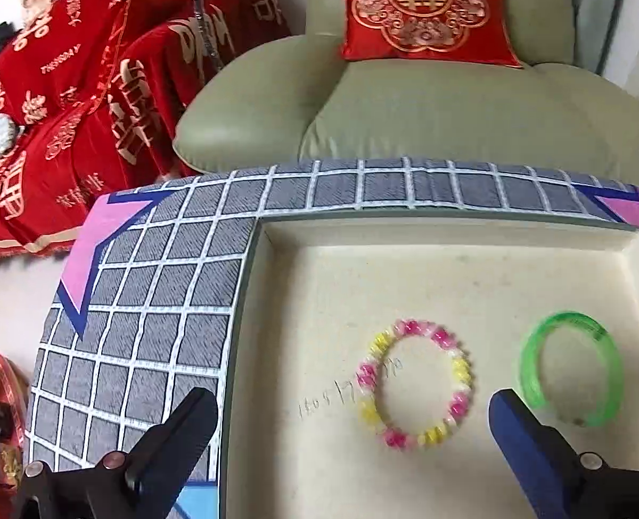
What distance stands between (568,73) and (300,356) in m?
0.891

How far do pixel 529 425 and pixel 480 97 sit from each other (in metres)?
0.579

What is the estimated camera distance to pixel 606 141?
14.87 inches

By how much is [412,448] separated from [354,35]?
0.786m

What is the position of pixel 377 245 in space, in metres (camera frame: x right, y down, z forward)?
(0.039, -0.010, 0.221)

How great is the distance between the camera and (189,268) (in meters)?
0.243

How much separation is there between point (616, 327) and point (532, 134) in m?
0.374

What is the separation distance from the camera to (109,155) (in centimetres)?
69.1

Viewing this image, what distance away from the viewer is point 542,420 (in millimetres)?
138

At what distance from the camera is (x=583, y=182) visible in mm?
234

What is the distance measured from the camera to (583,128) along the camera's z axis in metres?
0.408

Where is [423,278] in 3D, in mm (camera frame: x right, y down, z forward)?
(66, 11, 203)

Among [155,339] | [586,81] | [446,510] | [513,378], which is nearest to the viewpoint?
[446,510]

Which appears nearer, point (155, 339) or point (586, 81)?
point (155, 339)

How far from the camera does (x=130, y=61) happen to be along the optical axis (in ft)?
1.650

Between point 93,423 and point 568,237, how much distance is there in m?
0.380

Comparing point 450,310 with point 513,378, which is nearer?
point 513,378

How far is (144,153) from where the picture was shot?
0.687 m

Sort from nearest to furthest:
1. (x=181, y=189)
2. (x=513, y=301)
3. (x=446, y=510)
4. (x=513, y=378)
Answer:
(x=446, y=510) → (x=513, y=378) → (x=513, y=301) → (x=181, y=189)

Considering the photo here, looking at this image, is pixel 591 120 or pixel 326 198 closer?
pixel 326 198

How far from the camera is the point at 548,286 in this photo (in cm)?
18.5

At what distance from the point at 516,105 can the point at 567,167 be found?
0.569 ft

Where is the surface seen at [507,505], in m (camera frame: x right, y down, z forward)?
(0.100, 0.132, 0.118)
